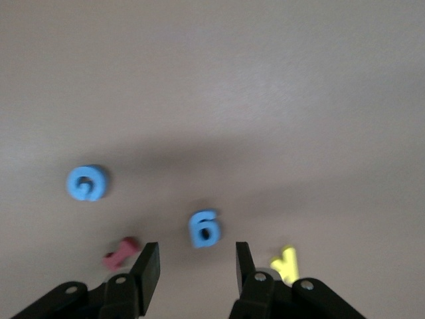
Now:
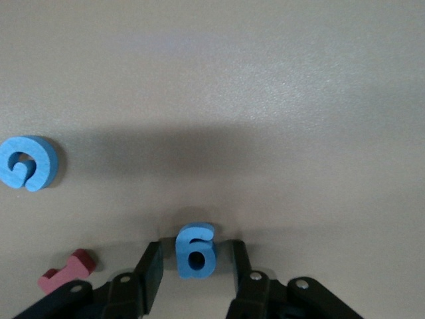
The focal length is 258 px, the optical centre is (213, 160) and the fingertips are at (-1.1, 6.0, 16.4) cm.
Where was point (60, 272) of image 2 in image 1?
[115, 254]
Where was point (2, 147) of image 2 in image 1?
[70, 175]
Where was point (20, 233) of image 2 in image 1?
[87, 230]
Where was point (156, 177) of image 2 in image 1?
[174, 181]
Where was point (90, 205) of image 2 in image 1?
[131, 206]
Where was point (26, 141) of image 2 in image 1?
[86, 169]
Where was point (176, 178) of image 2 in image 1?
[188, 180]
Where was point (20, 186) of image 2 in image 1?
[84, 198]
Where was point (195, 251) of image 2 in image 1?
[203, 228]
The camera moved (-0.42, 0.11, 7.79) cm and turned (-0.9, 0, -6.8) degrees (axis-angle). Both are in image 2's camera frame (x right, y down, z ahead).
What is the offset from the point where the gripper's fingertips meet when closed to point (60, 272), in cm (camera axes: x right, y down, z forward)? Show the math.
Match in image 1: (115, 254)
Lens distortion: small
Corrected for the turn = (115, 254) rotated by (0.9, 0, 6.8) degrees = (105, 237)
Parallax in x = 105 - 60 = 45 px
Pixels from centre = 105 - 213 = -108 px
Depth = (focal length · move right - pixels from centre · move ahead) / parallax = (258 · (-0.42) - (-108) · 7.79) / 45 = (-108.36 - (-841.32)) / 45 = 732.96 / 45 = 16.3 cm
Right of the camera ≈ -9.8 cm
Down from the camera ≈ 7.2 cm
Offset = (right, down, depth) - fingertips = (-9.8, 7.2, 16.3) - (-1.1, 6.0, 16.4) = (-8.7, 1.2, -0.1) cm
Between the fingers? no
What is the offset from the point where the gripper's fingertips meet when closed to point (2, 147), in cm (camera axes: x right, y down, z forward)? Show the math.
Match in image 1: (70, 175)
Lens distortion: small
Corrected for the turn = (70, 175) rotated by (0.9, 0, 6.8) degrees = (70, 154)
Parallax in x = 70 - 2 = 68 px
Pixels from centre = 70 - 213 = -143 px
Depth = (focal length · move right - pixels from centre · move ahead) / parallax = (258 · (-0.42) - (-143) · 7.79) / 68 = (-108.36 - (-1113.97)) / 68 = 1005.61 / 68 = 14.8 cm
Right of the camera ≈ -12.3 cm
Down from the camera ≈ -0.7 cm
Offset = (right, down, depth) - fingertips = (-12.3, -0.7, 14.8) - (-1.1, 6.0, 16.4) = (-11.2, -6.7, -1.6) cm
Between the fingers? no
